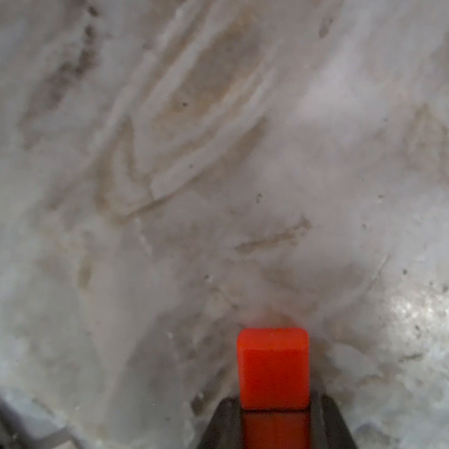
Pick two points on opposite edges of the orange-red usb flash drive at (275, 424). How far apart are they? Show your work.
True size ≈ 1.5 cm
Endpoints: (243, 425), (309, 423)
Size in pixels = √((309 - 243)² + (425 - 423)²) = 66 px
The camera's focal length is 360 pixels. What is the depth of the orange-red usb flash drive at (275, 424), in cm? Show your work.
Depth = focal length · true size / size in pixels = 360 · 1.5 / 66 = 8.2 cm
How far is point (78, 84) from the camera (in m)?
0.076
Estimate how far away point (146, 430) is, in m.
0.096
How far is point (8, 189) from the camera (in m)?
0.082
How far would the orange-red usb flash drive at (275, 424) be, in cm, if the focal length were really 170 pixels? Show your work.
Depth = focal length · true size / size in pixels = 170 · 1.5 / 66 = 3.9 cm
